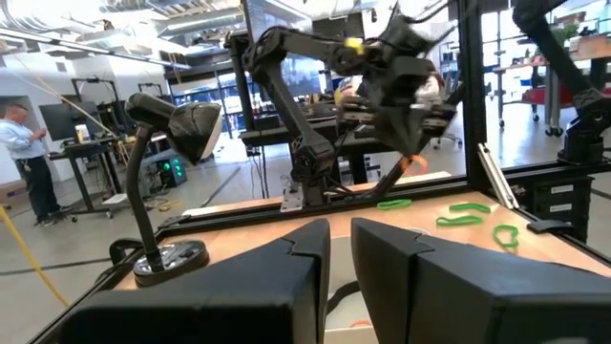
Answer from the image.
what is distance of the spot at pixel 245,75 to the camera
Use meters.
1.313 meters.
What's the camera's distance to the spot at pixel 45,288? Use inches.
93.9 inches.
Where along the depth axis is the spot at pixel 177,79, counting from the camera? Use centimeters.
472.7 centimeters.
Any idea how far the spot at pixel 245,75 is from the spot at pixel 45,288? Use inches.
96.8 inches.
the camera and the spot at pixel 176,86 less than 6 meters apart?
Yes.
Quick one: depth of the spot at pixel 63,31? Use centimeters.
445.0 centimeters.
